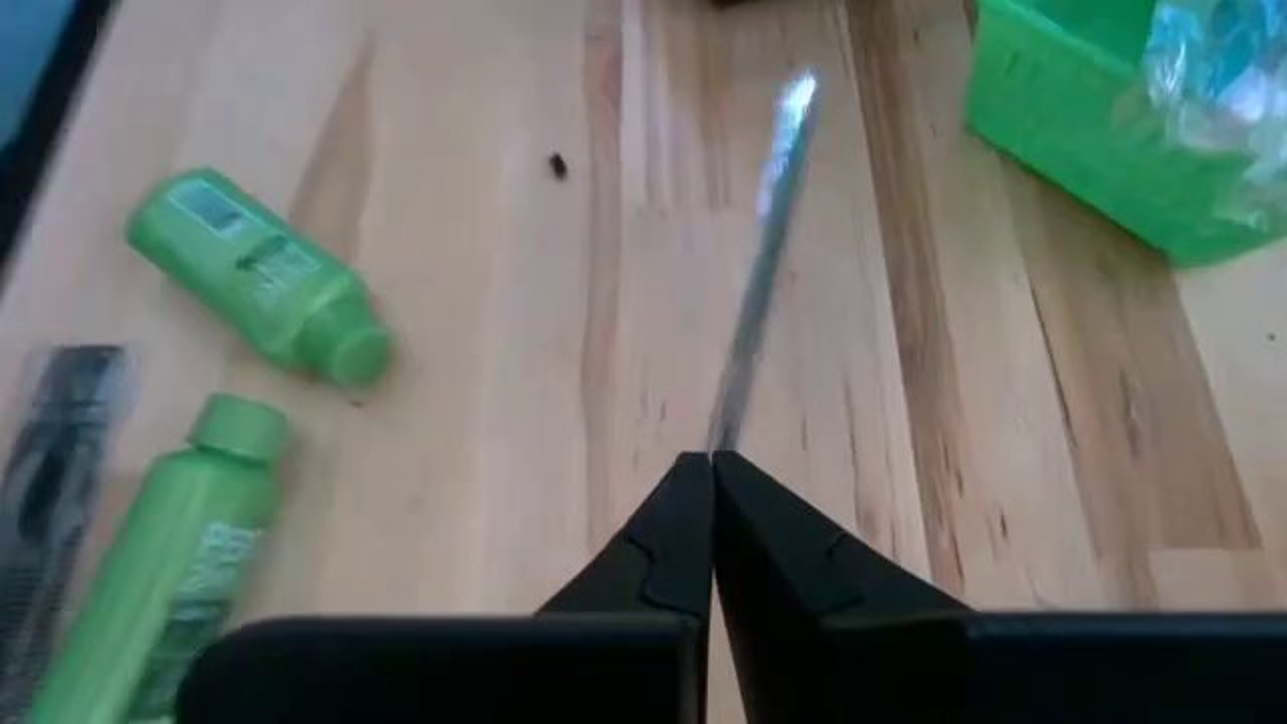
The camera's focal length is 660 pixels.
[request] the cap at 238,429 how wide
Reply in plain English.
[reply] 15 mm wide.
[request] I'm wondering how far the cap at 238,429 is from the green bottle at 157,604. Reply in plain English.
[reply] The distance is about 46 mm.
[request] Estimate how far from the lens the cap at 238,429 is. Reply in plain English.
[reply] It's roughly 181 mm from the lens.
